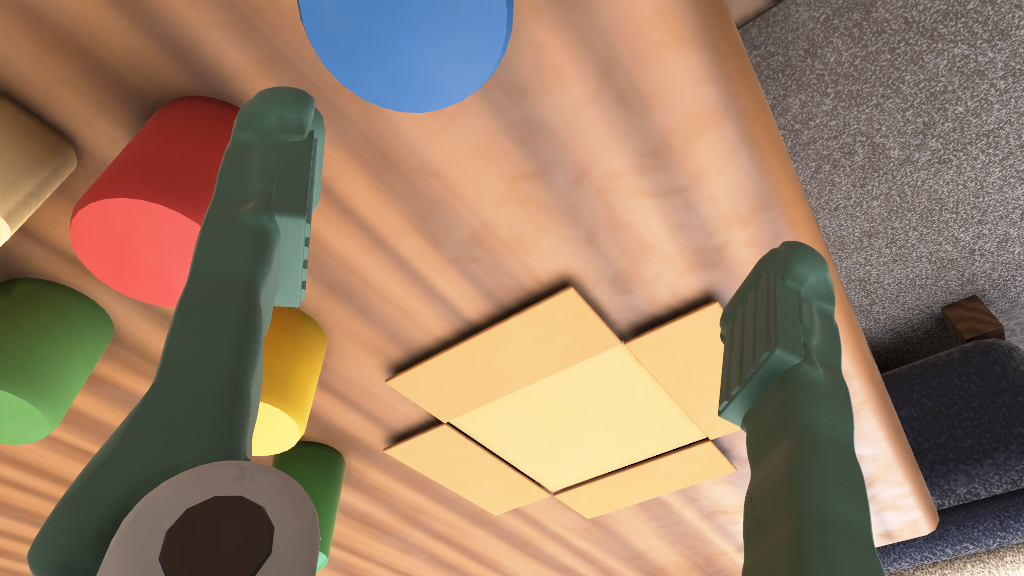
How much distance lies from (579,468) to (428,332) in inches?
7.52

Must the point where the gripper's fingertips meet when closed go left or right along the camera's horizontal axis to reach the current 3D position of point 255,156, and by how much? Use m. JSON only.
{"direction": "left", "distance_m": 0.053}

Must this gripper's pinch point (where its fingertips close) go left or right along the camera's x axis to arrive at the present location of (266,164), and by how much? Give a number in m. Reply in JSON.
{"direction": "left", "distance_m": 0.051}

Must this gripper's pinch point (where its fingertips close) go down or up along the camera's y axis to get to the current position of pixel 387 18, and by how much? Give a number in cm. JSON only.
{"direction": "up", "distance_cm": 5.7}

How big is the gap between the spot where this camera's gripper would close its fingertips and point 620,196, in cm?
15.4

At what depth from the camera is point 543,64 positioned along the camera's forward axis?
23.2cm

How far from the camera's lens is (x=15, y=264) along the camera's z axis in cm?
29.5

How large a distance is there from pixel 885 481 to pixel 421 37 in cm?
54.7

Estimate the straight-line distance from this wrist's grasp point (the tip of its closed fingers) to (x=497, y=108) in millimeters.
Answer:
126

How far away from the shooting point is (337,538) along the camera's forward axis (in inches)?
21.38

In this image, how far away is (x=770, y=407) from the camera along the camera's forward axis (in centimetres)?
10.5

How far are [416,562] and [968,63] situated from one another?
1.22m

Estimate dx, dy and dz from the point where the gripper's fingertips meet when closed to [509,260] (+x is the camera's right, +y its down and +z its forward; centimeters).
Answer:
(-0.8, 0.2, 17.1)

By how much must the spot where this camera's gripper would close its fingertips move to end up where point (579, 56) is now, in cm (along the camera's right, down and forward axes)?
(2.0, -7.7, 9.6)

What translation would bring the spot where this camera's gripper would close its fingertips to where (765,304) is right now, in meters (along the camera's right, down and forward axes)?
(0.046, 0.020, -0.016)

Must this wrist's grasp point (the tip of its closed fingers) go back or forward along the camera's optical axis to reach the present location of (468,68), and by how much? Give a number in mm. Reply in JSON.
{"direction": "forward", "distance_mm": 31}

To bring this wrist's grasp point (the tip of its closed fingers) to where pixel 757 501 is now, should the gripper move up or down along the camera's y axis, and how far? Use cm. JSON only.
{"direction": "down", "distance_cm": 5.1}

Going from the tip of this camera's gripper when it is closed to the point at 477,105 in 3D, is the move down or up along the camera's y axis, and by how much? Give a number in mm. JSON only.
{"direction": "up", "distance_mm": 62}

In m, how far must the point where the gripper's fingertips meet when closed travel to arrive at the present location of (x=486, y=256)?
0.17

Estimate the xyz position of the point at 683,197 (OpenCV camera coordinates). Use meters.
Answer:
(0.084, -0.045, 0.281)
